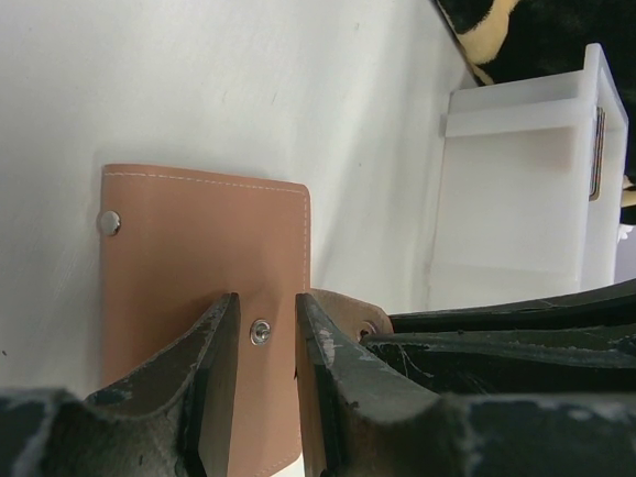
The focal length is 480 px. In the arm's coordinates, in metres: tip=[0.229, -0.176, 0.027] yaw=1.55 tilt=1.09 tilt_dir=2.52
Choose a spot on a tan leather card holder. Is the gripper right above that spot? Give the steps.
Tan leather card holder: pixel (209, 239)
Where the gripper would land: (244, 301)
Offset right in the picture ≈ -0.014 m
Offset up in the picture ≈ 0.021 m
Picture right, in the arm's axes = (cos(yaw), sin(yaw)) = (cos(1.55), sin(1.55)) = (0.021, 1.000)
Picture up, in the arm's axes = (-sin(yaw), cos(yaw)) = (-1.000, 0.021)
Move = offset right × picture right + offset up × picture up = -0.014 × (0.021, 1.000) + 0.021 × (-1.000, 0.021) = (-0.021, -0.014) m
New position = tip + move = (0.229, -0.176) + (-0.021, -0.014) = (0.208, -0.190) m
Length of the move = √((-0.021)² + (-0.014)²) = 0.025 m
Lined up (within 0.02 m)? 0.025 ≥ 0.02, so no
